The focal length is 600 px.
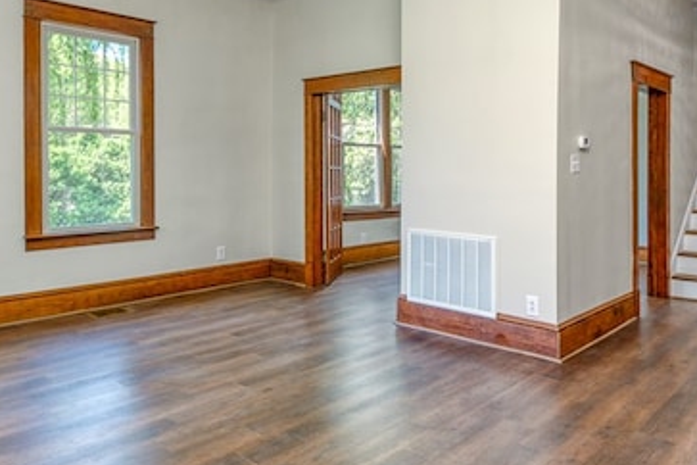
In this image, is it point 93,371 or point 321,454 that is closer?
point 321,454

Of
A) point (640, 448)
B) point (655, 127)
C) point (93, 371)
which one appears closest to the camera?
point (640, 448)

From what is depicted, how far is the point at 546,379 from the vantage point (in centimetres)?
353

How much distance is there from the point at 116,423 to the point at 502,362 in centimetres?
223

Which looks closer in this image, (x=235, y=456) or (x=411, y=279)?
(x=235, y=456)

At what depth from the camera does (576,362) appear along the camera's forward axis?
381cm

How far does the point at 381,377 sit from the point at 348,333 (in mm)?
981

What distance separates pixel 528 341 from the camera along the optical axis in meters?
3.97

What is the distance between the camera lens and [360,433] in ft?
9.55

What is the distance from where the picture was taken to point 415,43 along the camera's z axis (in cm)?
452

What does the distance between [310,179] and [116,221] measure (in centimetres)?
187

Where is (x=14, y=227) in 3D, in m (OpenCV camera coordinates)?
(-2.59, -0.06, 4.95)

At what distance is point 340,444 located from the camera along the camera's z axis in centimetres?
280

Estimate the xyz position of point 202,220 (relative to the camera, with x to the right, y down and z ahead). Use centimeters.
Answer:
(-144, -14, 616)

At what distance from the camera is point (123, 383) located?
3.65m

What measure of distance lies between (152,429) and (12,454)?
1.85 ft

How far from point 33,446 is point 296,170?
399cm

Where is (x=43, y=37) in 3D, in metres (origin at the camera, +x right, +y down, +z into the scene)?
(-2.46, -1.59, 4.97)

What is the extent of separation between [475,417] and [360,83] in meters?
3.55

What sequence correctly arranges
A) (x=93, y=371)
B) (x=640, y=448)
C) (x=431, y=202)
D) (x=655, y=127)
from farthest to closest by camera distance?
1. (x=655, y=127)
2. (x=431, y=202)
3. (x=93, y=371)
4. (x=640, y=448)

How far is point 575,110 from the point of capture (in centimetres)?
389

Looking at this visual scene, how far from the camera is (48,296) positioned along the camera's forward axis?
5.18 m

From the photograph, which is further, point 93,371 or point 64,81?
point 64,81
